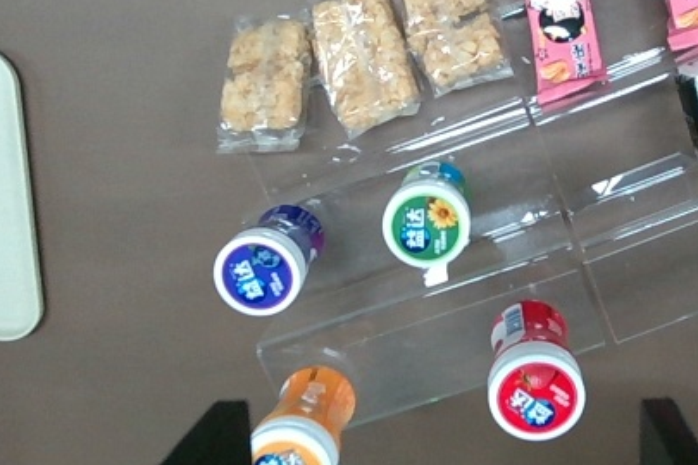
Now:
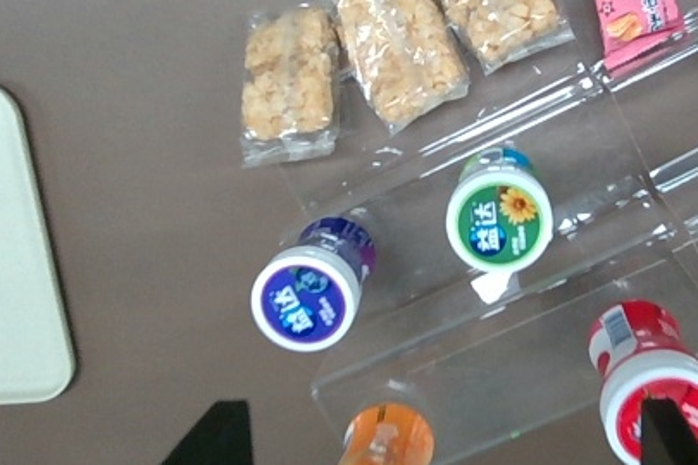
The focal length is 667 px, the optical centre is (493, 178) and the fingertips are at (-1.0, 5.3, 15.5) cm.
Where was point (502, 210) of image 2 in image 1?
[429, 216]
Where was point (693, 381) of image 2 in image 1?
[561, 368]
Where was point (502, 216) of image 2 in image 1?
[428, 221]
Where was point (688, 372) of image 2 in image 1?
[558, 361]
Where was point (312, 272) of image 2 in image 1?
[268, 251]
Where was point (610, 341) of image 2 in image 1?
[506, 331]
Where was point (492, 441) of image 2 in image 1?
[405, 406]
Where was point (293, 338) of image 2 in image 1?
[246, 303]
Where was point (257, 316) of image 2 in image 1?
[217, 282]
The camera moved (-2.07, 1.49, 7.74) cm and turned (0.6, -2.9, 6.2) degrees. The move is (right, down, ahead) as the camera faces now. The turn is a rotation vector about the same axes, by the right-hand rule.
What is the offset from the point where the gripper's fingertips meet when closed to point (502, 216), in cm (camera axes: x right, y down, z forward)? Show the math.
Match in image 1: (428, 221)
Lens distortion: small
Corrected for the turn = (428, 221) rotated by (-0.6, 2.9, -6.2) degrees = (467, 233)
Parallax in x = 467 - 502 = -35 px
Pixels from centre = 467 - 493 = -26 px
Depth = (focal length * move right - pixels from centre * move ahead) / parallax = (667 * (-2.07) - (-26) * 7.74) / (-35) = (-1380.69 - (-201.24)) / (-35) = -1179.45 / (-35) = 33.7 cm
Right of the camera = (x - centre x) * depth / focal length = (502 - 493) * 33.7 / 667 = 0.5 cm
Down from the camera = (y - centre y) * depth / focal length = (216 - 178) * 33.7 / 667 = 1.9 cm
From the fingertips = (right, down, depth) - fingertips = (0.5, 1.9, 33.7) - (-1.0, 5.3, 15.5) = (1.5, -3.4, 18.2) cm
Between the fingers? no
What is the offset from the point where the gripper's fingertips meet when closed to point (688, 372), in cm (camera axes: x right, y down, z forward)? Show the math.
Match in image 1: (558, 361)
Lens distortion: small
Corrected for the turn = (558, 361) rotated by (-0.6, 2.9, -6.2) degrees = (612, 360)
Parallax in x = 612 - 688 = -76 px
Pixels from centre = 612 - 493 = 119 px
Depth = (focal length * move right - pixels from centre * move ahead) / parallax = (667 * (-2.07) - 119 * 7.74) / (-76) = (-1380.69 - 921.06) / (-76) = -2301.75 / (-76) = 30.3 cm
Right of the camera = (x - centre x) * depth / focal length = (688 - 493) * 30.3 / 667 = 8.9 cm
Down from the camera = (y - centre y) * depth / focal length = (372 - 178) * 30.3 / 667 = 8.8 cm
From the fingertips = (right, down, depth) - fingertips = (8.9, 8.8, 30.3) - (-1.0, 5.3, 15.5) = (9.9, 3.5, 14.8) cm
Between the fingers? no
